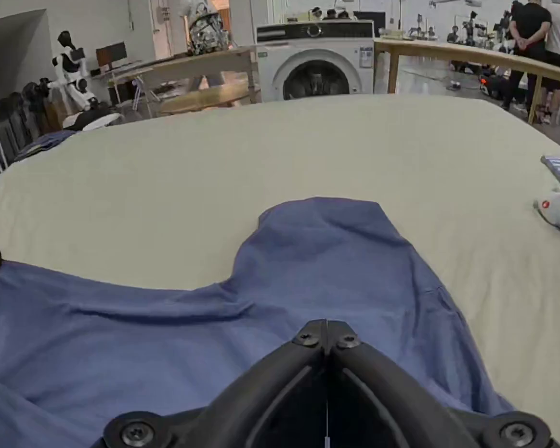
What's farther from the viewpoint: the surface at [201, 273] or the surface at [462, 313]? Tell me briefly.
I think the surface at [201, 273].
What is the distance between the camera and the surface at [376, 339]? Give it in cm. Tell me briefly.
Close to 21.6 centimeters.
Depth to the surface at [397, 40], please. Give it in cm. Tell me briefly.
I'd say 112.9 centimeters.
How far off is the surface at [210, 150] from whoever took this picture? Give it in cm. Tell me briefly.
That's 59.0 centimeters.
